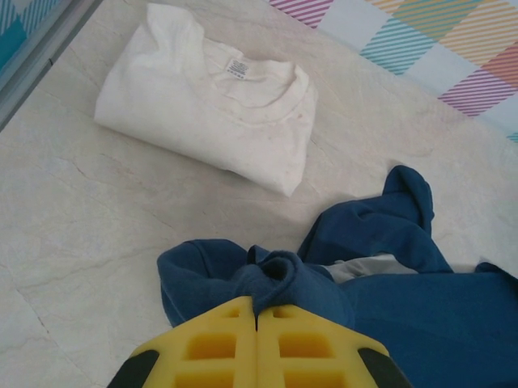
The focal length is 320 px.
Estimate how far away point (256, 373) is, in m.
0.057
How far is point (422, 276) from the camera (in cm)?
39.5
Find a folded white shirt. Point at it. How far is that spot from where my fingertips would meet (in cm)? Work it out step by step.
Where the fingertips would meet: at (257, 315), depth ≈ 9.3 cm
Folded white shirt: at (210, 105), depth ≈ 36.3 cm
Ahead = object depth - fingertip depth = 36.3 - 9.3 = 27.0 cm
Right of the fingertips ≈ -5.0 cm
Down from the fingertips ≈ -13.8 cm
Total distance = sqrt(ahead^2 + right^2 + down^2) = sqrt(27.0^2 + (-5.0)^2 + (-13.8)^2) = 30.7 cm
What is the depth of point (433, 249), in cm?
41.0
